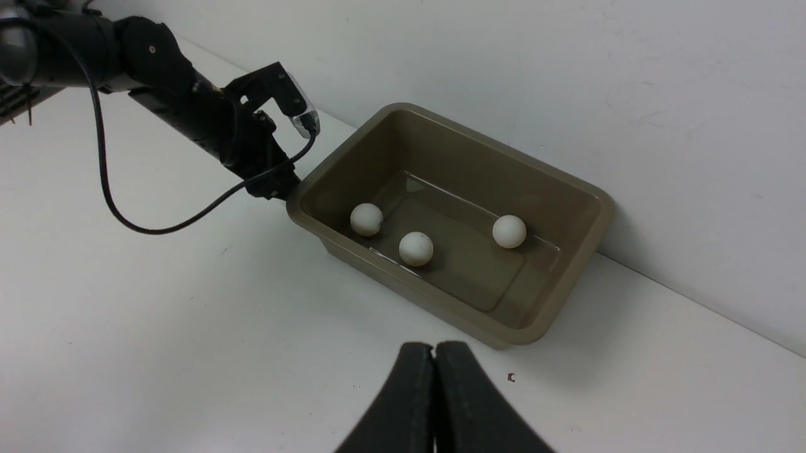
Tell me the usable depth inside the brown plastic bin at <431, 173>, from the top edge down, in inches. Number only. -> 4
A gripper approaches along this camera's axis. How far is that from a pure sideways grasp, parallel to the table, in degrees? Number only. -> 52
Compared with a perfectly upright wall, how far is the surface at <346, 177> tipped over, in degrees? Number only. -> 10
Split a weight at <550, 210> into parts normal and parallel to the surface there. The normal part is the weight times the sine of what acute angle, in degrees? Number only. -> 4
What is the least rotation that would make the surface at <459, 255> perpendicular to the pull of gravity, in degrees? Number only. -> 0
